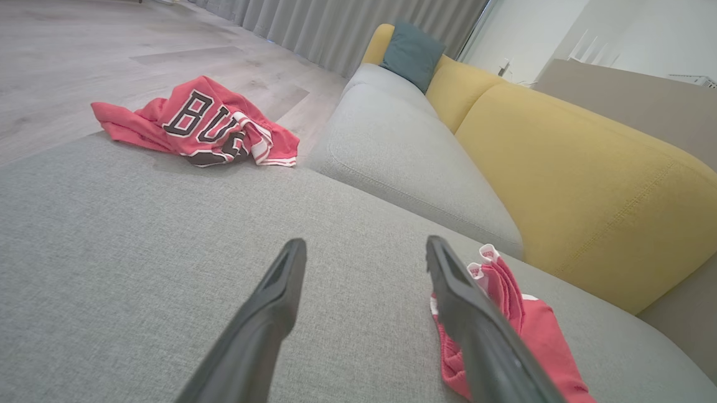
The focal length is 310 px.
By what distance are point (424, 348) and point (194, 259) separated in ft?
0.665

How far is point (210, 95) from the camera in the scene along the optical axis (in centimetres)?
35.0

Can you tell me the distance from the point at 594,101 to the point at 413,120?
0.774 metres

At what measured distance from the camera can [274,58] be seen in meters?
2.797

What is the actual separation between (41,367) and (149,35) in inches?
89.84

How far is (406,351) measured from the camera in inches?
9.57

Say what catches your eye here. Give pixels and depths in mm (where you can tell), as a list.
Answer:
- teal pillow [411, 55]: 2561 mm
- yellow backrest [589, 195]: 670 mm
- garment [526, 331]

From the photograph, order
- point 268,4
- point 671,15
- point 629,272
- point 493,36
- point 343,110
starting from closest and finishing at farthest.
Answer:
point 629,272, point 343,110, point 671,15, point 493,36, point 268,4

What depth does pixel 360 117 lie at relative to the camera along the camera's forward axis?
0.915 metres

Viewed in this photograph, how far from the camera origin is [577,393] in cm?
23.4

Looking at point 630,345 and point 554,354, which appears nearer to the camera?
point 554,354

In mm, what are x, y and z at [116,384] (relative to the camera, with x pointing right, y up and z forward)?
(-132, -99, 155)

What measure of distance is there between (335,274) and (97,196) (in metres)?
0.214

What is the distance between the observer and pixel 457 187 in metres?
0.741

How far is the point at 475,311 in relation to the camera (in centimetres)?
7.4

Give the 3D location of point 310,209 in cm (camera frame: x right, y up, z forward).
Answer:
(-5.6, -1.0, 35.6)

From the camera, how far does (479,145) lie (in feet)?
4.232

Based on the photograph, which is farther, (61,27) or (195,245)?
(61,27)
